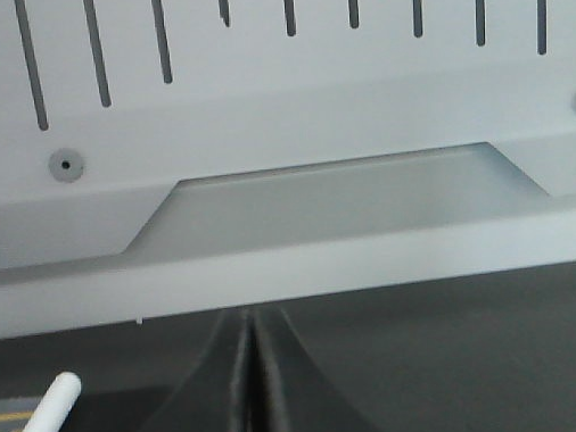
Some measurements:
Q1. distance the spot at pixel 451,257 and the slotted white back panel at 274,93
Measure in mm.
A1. 423 millimeters

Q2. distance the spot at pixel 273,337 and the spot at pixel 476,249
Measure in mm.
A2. 964 millimeters

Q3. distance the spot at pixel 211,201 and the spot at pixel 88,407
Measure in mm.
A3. 360 millimeters

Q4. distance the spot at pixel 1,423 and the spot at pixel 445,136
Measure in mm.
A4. 754 millimeters

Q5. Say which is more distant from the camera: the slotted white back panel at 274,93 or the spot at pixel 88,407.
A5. the slotted white back panel at 274,93

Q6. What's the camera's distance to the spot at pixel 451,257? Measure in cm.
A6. 100.5 centimeters

